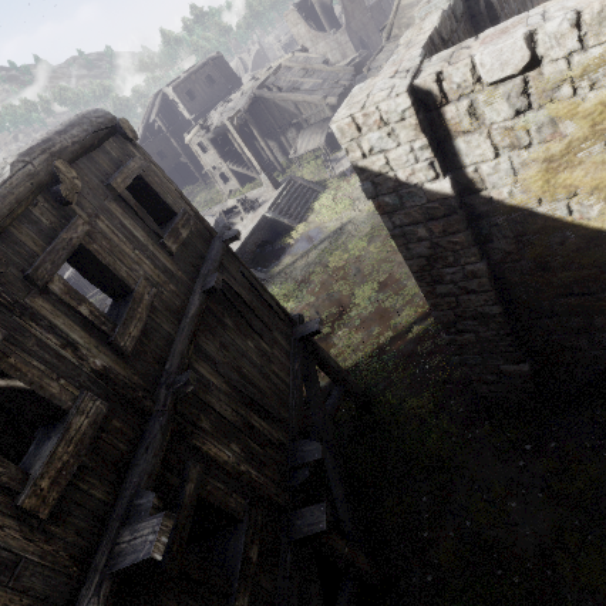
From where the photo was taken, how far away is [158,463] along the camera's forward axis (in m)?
5.27

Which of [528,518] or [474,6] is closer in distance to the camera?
[528,518]

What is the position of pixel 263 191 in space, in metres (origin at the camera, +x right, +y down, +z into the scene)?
(-2.41, -7.08, 29.55)

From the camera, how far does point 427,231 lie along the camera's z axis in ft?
24.2

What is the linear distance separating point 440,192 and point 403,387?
7466 mm

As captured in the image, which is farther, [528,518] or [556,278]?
[528,518]

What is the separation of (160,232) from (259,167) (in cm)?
2111

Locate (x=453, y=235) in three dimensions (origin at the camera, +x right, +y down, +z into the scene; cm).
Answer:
(244, -108, 724)

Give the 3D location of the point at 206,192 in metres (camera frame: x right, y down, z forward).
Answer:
(-9.04, -10.47, 44.68)

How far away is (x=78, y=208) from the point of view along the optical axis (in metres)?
6.34

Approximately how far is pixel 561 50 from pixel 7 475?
7.13 metres

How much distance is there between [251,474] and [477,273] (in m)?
4.86

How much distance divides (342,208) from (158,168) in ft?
54.4

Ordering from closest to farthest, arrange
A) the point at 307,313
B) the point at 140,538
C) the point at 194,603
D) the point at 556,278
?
the point at 140,538 → the point at 194,603 → the point at 556,278 → the point at 307,313

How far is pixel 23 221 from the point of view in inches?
217

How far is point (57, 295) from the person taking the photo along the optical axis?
537 cm

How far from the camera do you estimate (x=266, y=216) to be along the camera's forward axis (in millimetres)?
26165

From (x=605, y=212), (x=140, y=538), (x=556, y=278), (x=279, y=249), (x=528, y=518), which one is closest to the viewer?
(x=140, y=538)

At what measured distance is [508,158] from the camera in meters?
6.28

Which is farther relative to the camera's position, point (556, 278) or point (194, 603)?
point (556, 278)

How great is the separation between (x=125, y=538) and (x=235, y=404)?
2875 millimetres

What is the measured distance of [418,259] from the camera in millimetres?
7899

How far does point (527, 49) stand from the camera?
5259mm
